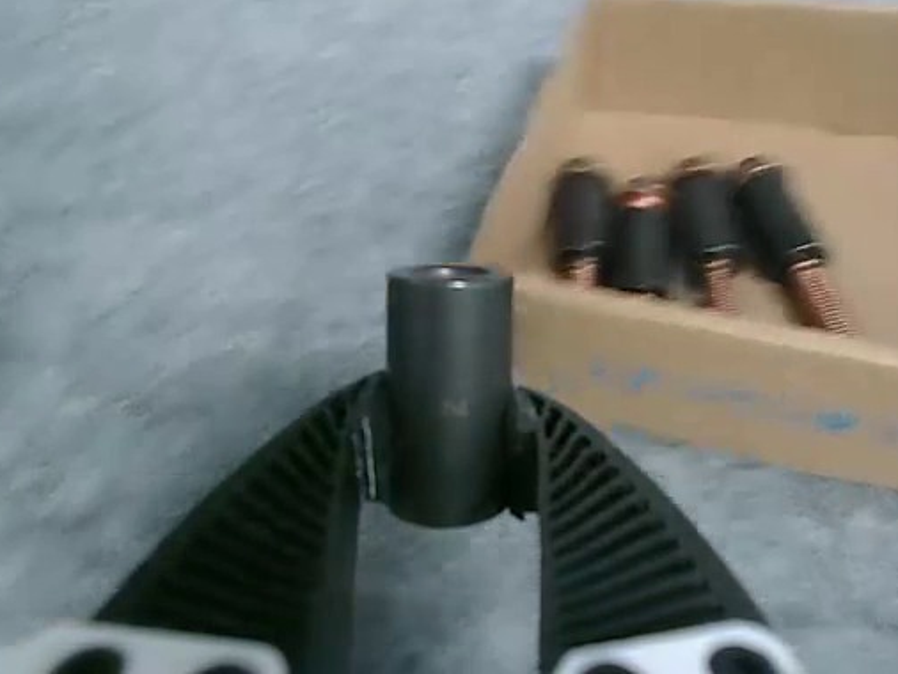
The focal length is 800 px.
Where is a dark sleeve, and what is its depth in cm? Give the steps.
Pixel: (448, 375)
Edge pixels: (450, 527), (452, 265)
Apparent size = sqrt((452 - 450)**2 + (527 - 265)**2) = 262 px
True size ~ 3.9 cm
Distance = focal length * true size / apparent size = 800 * 3.9 / 262 = 11.9 cm
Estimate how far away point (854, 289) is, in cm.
24.4
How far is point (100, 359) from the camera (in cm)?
24.9
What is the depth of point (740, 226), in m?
0.26
